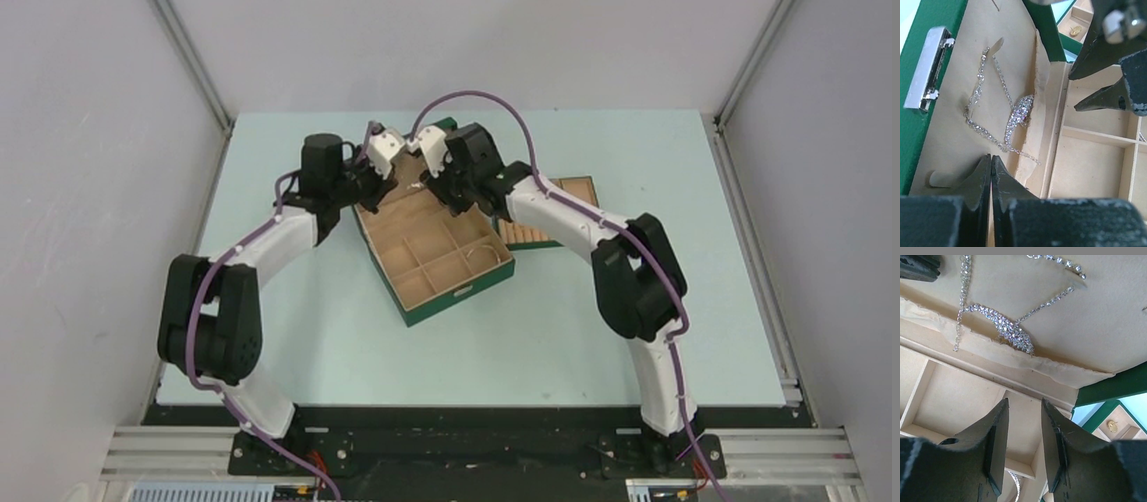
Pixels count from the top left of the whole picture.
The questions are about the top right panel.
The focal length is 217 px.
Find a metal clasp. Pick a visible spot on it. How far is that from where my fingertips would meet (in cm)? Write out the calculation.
Where the fingertips would meet: pixel (991, 157), depth ≈ 14.9 cm
Metal clasp: pixel (928, 69), depth ≈ 8.2 cm
Forward = object depth − fingertip depth = 8.2 − 14.9 = -6.7 cm
Right of the fingertips ≈ -2.3 cm
Down from the fingertips ≈ -4.1 cm
Total distance = √(forward² + right² + down²) = √((-6.7)² + (-2.3)² + (-4.1)²) = 8.2 cm
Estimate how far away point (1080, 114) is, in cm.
26.1
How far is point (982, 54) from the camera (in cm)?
13.7
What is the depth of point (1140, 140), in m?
0.238
